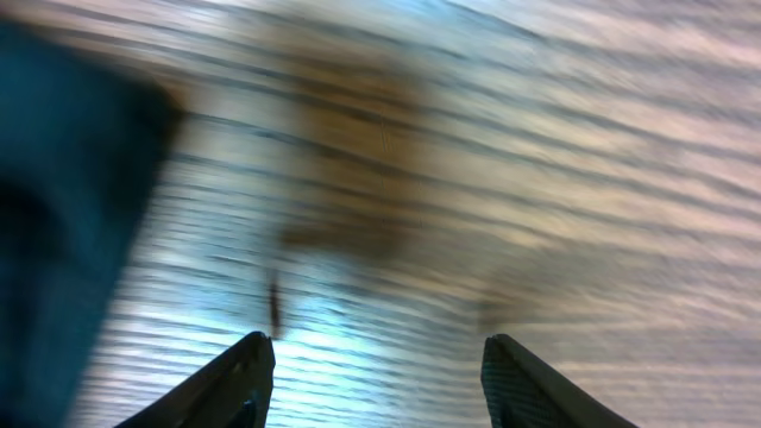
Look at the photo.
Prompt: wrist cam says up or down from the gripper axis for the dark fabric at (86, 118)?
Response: up

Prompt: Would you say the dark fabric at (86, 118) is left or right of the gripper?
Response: left

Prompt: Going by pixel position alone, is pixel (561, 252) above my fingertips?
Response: yes

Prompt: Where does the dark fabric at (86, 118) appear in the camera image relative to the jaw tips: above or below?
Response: above

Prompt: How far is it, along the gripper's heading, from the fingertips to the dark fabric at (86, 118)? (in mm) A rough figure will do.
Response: 13

